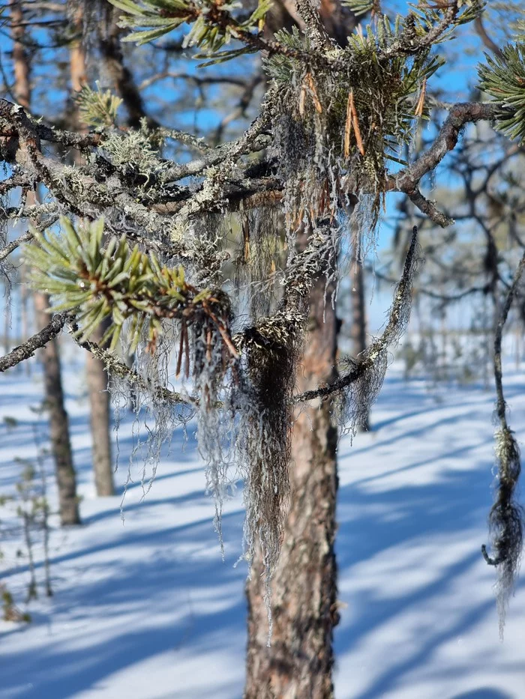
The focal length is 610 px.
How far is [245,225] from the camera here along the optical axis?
1685 mm

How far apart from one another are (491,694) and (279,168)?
3.97 meters

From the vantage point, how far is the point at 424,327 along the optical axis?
2242 cm

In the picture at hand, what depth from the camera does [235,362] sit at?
1122mm

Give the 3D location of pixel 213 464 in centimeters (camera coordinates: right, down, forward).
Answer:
(-9, 21, 113)

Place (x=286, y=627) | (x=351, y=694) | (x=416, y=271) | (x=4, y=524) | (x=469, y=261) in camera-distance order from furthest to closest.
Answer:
(x=469, y=261)
(x=4, y=524)
(x=351, y=694)
(x=286, y=627)
(x=416, y=271)

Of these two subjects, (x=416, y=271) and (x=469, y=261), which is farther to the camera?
(x=469, y=261)

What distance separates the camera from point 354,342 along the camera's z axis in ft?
35.1

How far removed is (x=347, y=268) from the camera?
1405 mm

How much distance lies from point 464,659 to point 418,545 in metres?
1.85

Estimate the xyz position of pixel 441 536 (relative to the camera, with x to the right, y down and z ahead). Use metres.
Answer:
(1.86, 1.94, 6.40)

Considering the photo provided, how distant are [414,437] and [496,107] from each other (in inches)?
356

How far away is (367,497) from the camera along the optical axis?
762 cm

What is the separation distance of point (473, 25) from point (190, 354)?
2.77 meters

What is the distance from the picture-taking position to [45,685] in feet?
14.3

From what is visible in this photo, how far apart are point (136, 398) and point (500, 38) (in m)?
2.85

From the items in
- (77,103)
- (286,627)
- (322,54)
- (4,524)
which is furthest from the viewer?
(4,524)

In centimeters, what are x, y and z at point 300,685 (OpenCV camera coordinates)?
(17, 155, 283)

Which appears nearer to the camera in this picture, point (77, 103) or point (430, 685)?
point (77, 103)

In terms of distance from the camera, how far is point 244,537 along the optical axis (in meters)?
1.38

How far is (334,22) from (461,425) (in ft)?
28.8

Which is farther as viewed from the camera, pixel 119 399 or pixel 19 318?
pixel 19 318

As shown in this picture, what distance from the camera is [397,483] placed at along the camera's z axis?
8.01 metres
